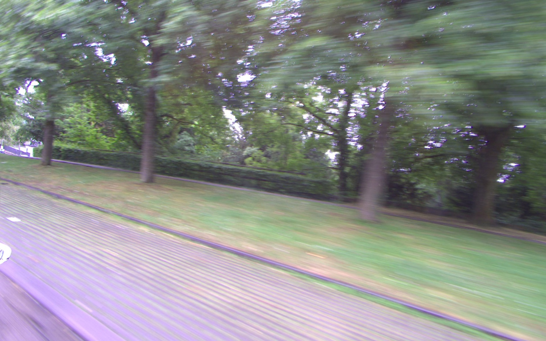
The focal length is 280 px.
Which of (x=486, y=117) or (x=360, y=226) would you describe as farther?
(x=360, y=226)

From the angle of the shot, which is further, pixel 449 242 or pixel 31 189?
pixel 31 189

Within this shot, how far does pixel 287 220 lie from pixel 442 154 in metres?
13.8

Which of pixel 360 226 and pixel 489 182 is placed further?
pixel 489 182

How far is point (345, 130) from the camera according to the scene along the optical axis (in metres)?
18.9

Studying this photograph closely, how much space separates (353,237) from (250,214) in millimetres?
2534

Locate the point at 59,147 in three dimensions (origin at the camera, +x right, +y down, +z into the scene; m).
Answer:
(-16.35, -2.26, 21.37)

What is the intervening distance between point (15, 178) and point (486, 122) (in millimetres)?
14284

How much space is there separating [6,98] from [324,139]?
74.0ft

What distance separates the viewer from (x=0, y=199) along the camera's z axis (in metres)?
7.02

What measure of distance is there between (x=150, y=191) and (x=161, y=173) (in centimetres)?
799

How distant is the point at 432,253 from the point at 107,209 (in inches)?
287

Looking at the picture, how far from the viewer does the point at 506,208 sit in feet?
64.8

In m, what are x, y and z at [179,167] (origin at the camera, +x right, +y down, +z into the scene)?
(-5.41, -0.57, 16.08)

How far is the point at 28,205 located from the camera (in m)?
6.76

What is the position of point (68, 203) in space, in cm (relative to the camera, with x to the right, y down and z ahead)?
(-554, 64, 757)

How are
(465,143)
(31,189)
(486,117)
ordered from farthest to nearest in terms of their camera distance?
(465,143) > (31,189) > (486,117)

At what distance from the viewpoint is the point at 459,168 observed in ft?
56.7

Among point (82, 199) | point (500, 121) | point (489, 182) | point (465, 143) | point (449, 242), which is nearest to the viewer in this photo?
point (500, 121)

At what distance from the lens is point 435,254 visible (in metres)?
5.40

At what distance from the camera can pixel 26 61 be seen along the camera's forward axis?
5330 millimetres

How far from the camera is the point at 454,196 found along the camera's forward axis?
65.3ft

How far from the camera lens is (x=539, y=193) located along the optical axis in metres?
15.4
